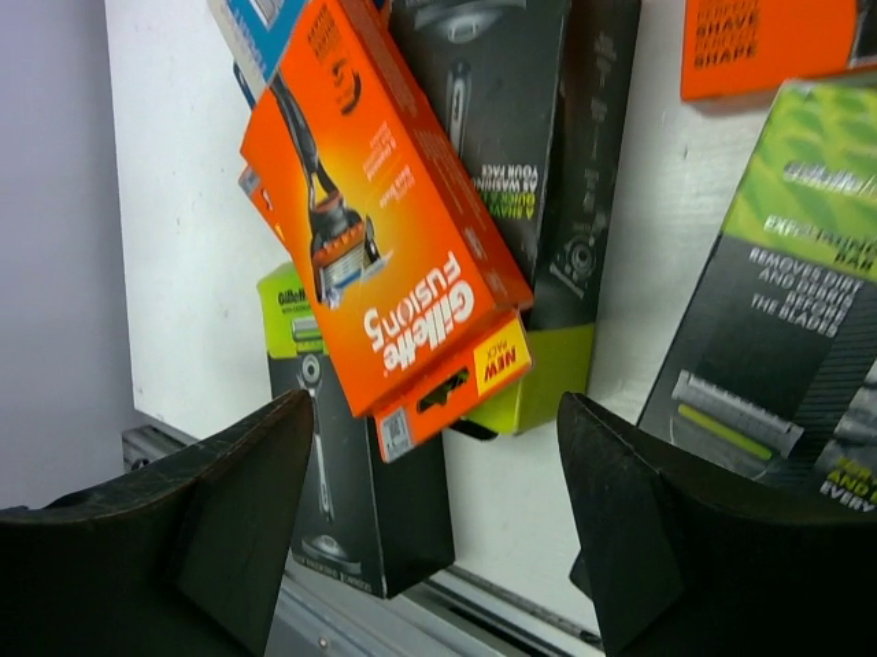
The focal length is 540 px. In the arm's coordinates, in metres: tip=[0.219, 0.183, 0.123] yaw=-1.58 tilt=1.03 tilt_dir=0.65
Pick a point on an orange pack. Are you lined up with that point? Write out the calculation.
Orange pack: at (415, 286)
Where the gripper would land if it went straight down: (532, 369)
Gap right in the image ≈ -0.052 m
Gap up in the image ≈ 0.027 m
Image right, in the arm's axes = (cos(yaw), sin(yaw)) = (cos(-1.58), sin(-1.58)) = (-0.009, -1.000)
Image up, in the arm's axes = (-sin(yaw), cos(yaw)) = (1.000, -0.009)
Move = gap right * image right + gap up * image up = -0.052 * (-0.009, -1.000) + 0.027 * (1.000, -0.009) = (0.027, 0.052) m
Target = tip + move = (0.219, 0.183) + (0.027, 0.052) = (0.246, 0.235) m
Distance to move = sqrt(0.027^2 + 0.052^2) = 0.059 m
Lined up (within 0.02 m)? 0.059 >= 0.02, so no
